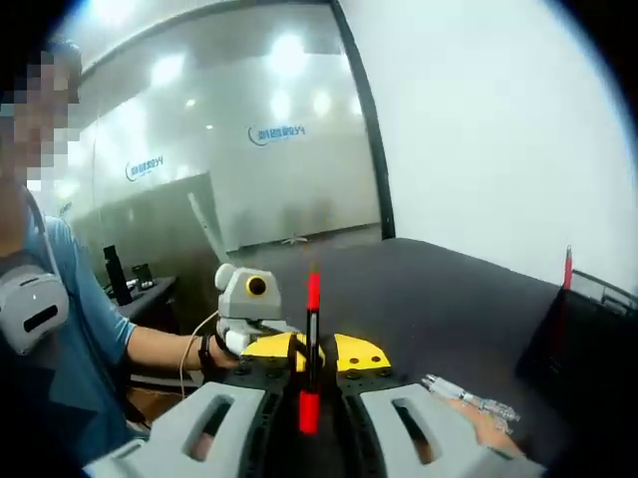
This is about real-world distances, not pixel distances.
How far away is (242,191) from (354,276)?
558mm

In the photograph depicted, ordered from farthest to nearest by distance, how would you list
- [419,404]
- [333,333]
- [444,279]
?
[444,279] → [333,333] → [419,404]

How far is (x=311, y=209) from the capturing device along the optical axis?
884 mm

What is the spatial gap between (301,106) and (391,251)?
70.9cm

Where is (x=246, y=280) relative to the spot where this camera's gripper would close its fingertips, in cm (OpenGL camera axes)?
(-9.6, 0.4, -11.7)

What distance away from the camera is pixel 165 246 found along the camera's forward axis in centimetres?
77.1

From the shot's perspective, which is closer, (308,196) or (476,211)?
(476,211)

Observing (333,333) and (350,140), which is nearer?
(333,333)

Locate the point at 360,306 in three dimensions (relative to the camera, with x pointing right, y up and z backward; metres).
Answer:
(0.087, -0.136, -0.400)

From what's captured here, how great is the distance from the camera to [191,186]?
761 mm

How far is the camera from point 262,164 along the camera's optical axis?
0.809 m

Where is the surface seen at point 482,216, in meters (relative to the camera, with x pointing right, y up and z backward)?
(0.452, 0.058, -0.444)

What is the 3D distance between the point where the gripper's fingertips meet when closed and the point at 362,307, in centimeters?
28.8

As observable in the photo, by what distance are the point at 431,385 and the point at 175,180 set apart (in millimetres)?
1015

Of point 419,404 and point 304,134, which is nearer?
point 419,404

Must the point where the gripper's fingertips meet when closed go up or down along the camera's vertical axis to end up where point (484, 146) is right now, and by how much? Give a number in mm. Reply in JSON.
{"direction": "up", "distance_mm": 288}

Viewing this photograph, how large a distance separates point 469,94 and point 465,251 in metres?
0.465

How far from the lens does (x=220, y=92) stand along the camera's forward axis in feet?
2.316

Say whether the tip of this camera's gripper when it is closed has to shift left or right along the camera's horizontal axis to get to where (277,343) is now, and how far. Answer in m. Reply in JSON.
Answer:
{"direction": "left", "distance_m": 0.031}

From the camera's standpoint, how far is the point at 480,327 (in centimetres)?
23.4

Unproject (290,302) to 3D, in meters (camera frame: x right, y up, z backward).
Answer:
(-0.059, -0.146, -0.463)

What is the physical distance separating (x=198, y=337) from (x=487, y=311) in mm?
485

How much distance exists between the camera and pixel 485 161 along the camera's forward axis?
389 mm

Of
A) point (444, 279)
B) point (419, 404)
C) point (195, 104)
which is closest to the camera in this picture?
point (419, 404)

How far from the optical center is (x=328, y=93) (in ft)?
2.653

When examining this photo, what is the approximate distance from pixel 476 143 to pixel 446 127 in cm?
12.3

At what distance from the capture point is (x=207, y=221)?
80.3 centimetres
